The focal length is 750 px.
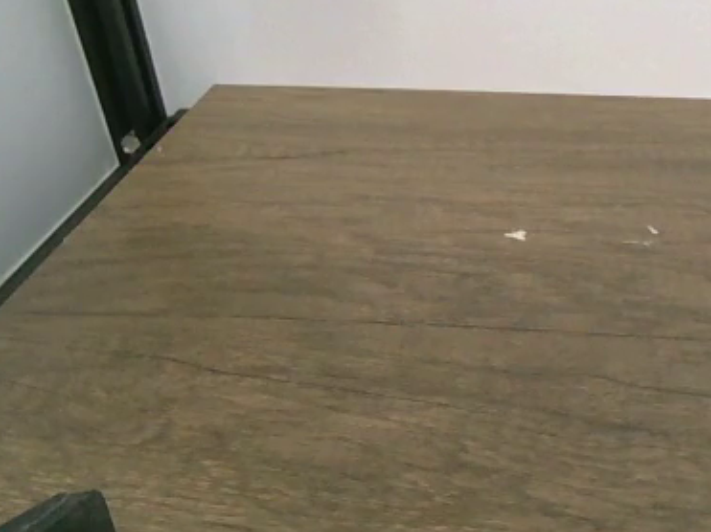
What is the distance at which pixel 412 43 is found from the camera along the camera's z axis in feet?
1.57

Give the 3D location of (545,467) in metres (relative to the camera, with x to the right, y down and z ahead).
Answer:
(0.061, 0.065, 0.234)

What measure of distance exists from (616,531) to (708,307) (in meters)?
0.12

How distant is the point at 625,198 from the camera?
1.180 ft

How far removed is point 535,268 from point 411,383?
0.09 metres

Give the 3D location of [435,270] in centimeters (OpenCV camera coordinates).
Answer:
(3.6, 0.2, 32.7)

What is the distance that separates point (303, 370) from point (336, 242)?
8.6 cm

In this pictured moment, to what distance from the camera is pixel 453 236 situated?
34.7 centimetres

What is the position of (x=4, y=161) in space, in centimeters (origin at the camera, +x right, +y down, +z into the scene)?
(-18.8, -5.7, 43.4)

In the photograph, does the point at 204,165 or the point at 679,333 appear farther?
the point at 204,165

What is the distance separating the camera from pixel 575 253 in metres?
0.33

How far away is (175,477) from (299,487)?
0.04 m

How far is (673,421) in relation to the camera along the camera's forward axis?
0.24m

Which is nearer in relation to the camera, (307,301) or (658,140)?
(307,301)

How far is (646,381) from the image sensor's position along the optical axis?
10.19 inches

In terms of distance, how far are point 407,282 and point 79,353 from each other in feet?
0.43

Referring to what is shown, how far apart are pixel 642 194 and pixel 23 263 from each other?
13.35 inches

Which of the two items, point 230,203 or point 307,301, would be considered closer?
point 307,301

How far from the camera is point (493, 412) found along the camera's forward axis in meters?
0.26

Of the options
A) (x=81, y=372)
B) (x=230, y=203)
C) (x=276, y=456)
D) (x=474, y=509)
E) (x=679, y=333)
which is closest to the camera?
(x=474, y=509)

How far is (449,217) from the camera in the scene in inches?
14.26

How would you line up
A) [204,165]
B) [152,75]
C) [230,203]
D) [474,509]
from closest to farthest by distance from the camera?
[474,509] → [230,203] → [204,165] → [152,75]

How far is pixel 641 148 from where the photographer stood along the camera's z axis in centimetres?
40.2
